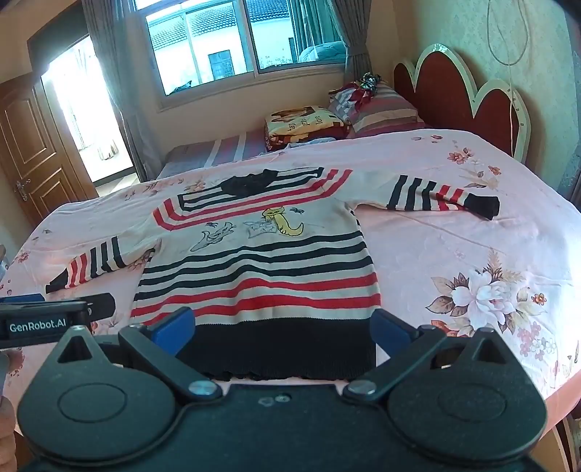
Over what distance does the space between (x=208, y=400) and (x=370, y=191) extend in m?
0.591

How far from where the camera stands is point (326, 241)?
47.9 centimetres

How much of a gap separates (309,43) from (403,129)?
6.377 feet

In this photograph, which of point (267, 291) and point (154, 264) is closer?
point (267, 291)

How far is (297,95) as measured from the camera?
1.933m

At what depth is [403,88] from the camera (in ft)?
5.577

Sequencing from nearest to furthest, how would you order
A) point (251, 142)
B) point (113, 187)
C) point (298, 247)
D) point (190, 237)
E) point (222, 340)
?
point (222, 340) → point (298, 247) → point (190, 237) → point (251, 142) → point (113, 187)

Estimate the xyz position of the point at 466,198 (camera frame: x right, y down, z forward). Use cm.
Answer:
(39.6, -10.5, 48.9)

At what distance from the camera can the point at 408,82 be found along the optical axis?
5.288 feet

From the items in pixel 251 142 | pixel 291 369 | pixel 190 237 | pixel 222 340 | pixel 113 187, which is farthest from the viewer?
pixel 113 187

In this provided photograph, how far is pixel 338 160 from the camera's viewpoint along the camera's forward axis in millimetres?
725

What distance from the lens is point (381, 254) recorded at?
0.437 metres

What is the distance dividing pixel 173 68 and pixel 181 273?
225.8cm

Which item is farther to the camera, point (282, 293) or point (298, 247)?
point (298, 247)

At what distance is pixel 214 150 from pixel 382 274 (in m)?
1.767

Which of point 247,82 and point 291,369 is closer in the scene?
point 291,369

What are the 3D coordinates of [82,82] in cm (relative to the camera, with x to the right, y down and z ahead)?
(-266.8, -216.3, 228.4)

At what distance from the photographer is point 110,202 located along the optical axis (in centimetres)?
82.4

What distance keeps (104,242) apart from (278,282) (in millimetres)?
526

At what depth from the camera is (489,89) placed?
0.867 meters

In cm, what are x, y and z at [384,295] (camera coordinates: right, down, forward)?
(14.6, 7.1, 37.6)

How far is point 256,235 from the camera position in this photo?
52.7cm

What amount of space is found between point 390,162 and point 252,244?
1.453 ft
